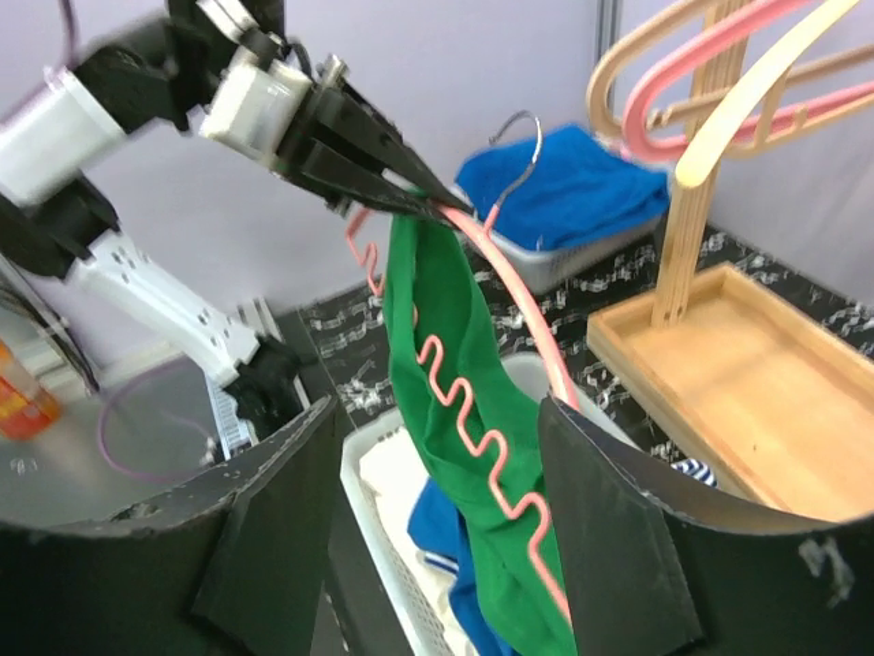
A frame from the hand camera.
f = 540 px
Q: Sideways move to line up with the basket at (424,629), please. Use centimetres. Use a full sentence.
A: Compared with the fingertips, the basket at (424,629) sits off to the side by 1.4cm left.
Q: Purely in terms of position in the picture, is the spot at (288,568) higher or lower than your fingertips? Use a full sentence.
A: The spot at (288,568) is lower in the picture.
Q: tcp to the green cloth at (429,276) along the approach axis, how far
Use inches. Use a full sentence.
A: The forward offset of the green cloth at (429,276) from the gripper's fingertips along the gripper's axis is 8.7in.
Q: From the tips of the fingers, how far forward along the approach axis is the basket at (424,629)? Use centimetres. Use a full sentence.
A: The gripper's remaining advance to be level with the basket at (424,629) is 1.7cm.
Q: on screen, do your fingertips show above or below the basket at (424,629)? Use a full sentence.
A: The fingertips appear above the basket at (424,629) in the photo.
